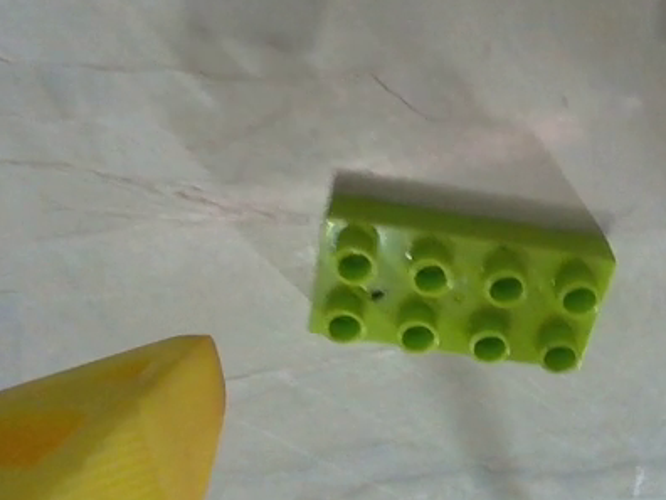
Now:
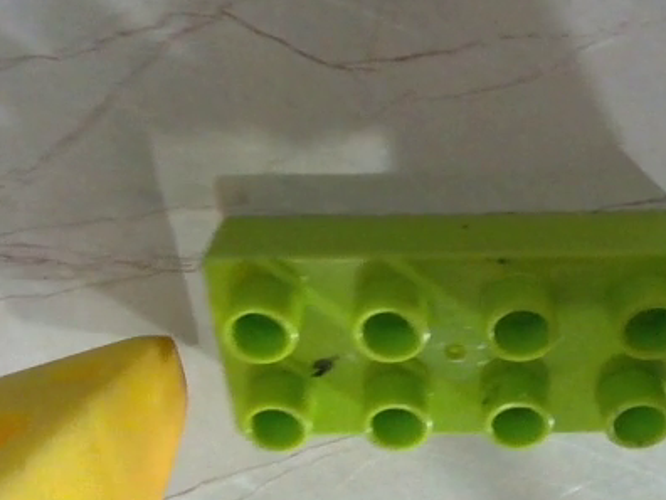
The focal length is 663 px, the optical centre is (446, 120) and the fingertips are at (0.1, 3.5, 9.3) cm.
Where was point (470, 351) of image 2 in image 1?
[468, 300]
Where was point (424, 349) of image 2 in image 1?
[448, 292]
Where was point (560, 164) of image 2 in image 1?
[542, 196]
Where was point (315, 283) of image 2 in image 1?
[387, 243]
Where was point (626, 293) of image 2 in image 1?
[567, 277]
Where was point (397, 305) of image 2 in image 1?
[441, 262]
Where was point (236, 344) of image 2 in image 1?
[337, 270]
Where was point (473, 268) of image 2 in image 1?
[482, 248]
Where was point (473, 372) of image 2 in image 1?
[467, 313]
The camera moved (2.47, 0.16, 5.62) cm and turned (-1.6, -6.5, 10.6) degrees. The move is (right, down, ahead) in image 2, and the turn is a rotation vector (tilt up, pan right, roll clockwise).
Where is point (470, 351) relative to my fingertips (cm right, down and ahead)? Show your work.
Same point in image 1: (468, 300)
Lens distortion: small
With the camera's turn undone = (468, 300) rotated by (1.6, 6.5, -10.6) degrees = (574, 268)
Disparity in x = 574 - 470 = 104 px
Pixels from centre = 574 - 446 = 128 px
Depth = (focal length * move right - pixels from centre * move ahead) / disparity = (663 * 2.47 - 128 * 5.62) / 104 = (1637.61 - 719.36) / 104 = 918.25 / 104 = 8.8 cm
Right of the camera = (x - centre x) * depth / focal length = (470 - 446) * 8.8 / 663 = 0.3 cm
Down from the camera = (y - centre y) * depth / focal length = (351 - 120) * 8.8 / 663 = 3.1 cm
From the fingertips = (right, down, depth) - fingertips = (0.3, 3.1, 8.8) - (0.1, 3.5, 9.3) = (0.2, -0.4, -0.5) cm
Between the fingers? yes
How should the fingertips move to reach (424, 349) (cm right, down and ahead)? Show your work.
Same point in image 1: (448, 292)
Lens distortion: small
With the camera's turn undone = (448, 292) rotated by (1.6, 6.5, -10.6) degrees = (553, 264)
Disparity in x = 553 - 424 = 129 px
Pixels from centre = 553 - 446 = 107 px
Depth = (focal length * move right - pixels from centre * move ahead) / disparity = (663 * 2.47 - 107 * 5.62) / 129 = (1637.61 - 601.34) / 129 = 1036.27 / 129 = 8.0 cm
Right of the camera = (x - centre x) * depth / focal length = (424 - 446) * 8.0 / 663 = -0.3 cm
Down from the camera = (y - centre y) * depth / focal length = (349 - 120) * 8.0 / 663 = 2.8 cm
From the fingertips = (right, down, depth) - fingertips = (-0.3, 2.8, 8.0) - (0.1, 3.5, 9.3) = (-0.4, -0.7, -1.3) cm
Between the fingers? maybe
